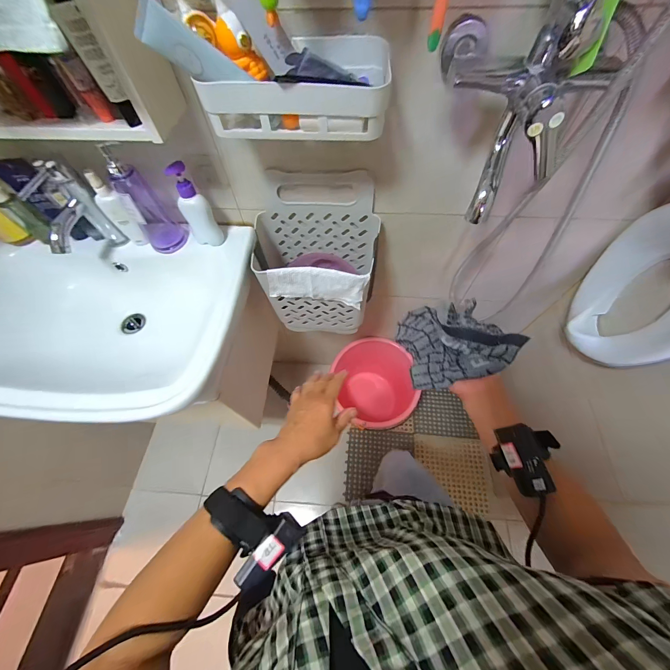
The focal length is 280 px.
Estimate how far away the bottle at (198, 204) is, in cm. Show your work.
Endpoints: (170, 164), (216, 246)
Actual size ≈ 19.6 cm
Apparent size = √((216 - 170)² + (246 - 164)²) = 94 px
Distance from the camera = focal length × actual size / apparent size = 280 × 19.6 / 94 = 58.4 cm
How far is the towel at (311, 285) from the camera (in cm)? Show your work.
Endpoints: (266, 275), (367, 289)
Actual size ≈ 21.4 cm
Apparent size = √((367 - 266)² + (289 - 275)²) = 102 px
Distance from the camera = focal length × actual size / apparent size = 280 × 21.4 / 102 = 58.7 cm
